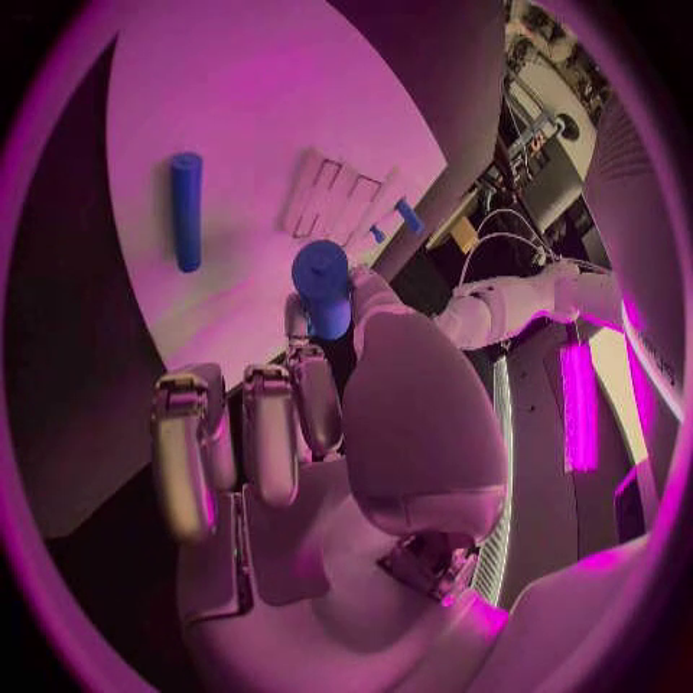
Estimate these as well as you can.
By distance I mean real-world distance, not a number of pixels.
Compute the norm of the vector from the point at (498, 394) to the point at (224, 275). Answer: 344.8 centimeters.
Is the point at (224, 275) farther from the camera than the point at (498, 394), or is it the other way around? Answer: The point at (498, 394).
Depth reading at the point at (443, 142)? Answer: 18.2 centimeters.
